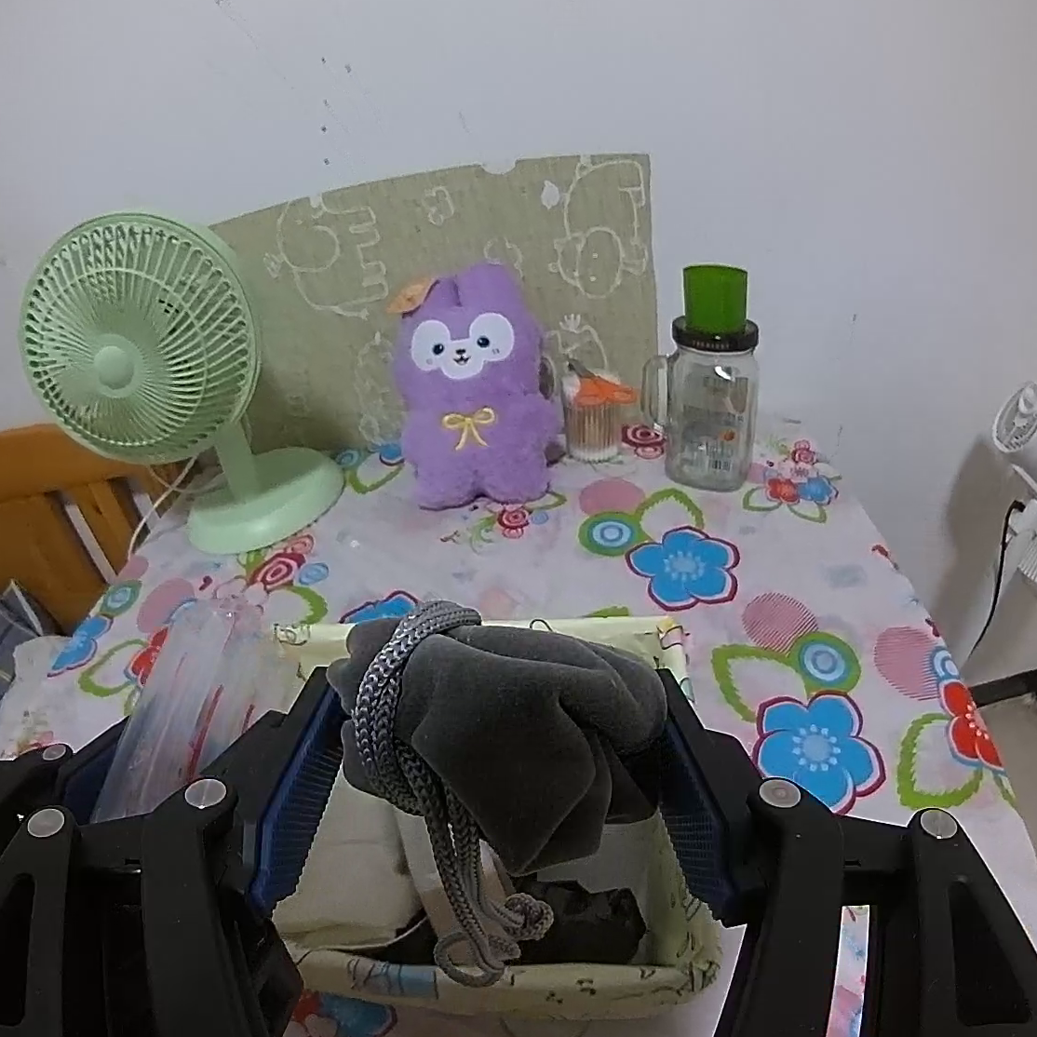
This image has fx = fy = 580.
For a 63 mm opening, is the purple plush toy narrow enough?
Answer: No
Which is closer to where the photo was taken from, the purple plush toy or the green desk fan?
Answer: The green desk fan
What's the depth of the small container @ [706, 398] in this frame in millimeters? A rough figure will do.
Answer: 424 mm
